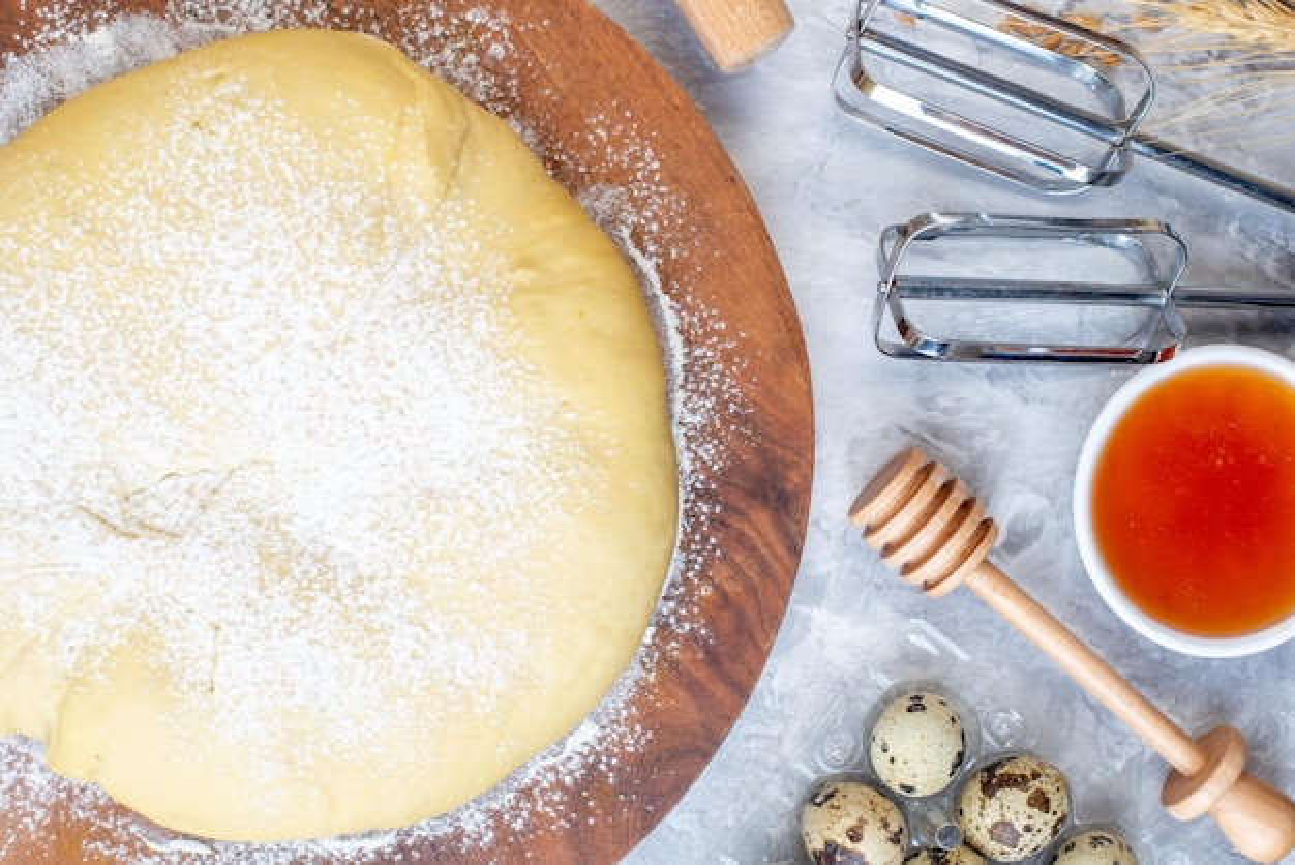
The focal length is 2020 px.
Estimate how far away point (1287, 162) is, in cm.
59.7
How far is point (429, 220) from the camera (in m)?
0.495
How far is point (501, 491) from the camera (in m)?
0.500
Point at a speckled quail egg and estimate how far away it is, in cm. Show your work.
Pixel: (917, 743)
Edge pixels: (907, 795), (927, 692)
Apparent span = sqrt((927 - 907)**2 + (795 - 692)**2) = 105 px
Physical span ~ 3.0 cm
Distance from the camera = focal length * physical span / apparent span = 2020 * 3.0 / 105 = 57.7 cm
